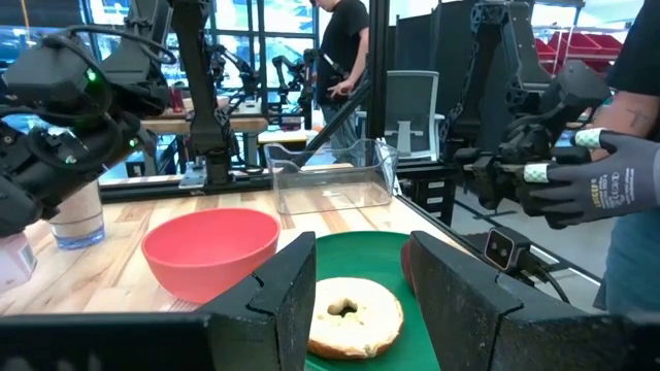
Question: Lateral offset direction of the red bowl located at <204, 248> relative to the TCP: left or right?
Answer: left

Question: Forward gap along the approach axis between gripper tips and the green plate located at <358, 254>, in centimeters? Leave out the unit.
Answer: 29.6

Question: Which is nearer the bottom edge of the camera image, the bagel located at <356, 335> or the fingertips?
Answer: the bagel located at <356, 335>

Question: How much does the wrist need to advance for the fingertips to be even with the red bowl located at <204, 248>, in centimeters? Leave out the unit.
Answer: 28.3

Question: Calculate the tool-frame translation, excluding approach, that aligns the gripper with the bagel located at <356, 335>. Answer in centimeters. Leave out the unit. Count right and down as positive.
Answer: 1.0, 16.6

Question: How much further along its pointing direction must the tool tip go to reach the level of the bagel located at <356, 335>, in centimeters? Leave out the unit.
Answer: 13.5

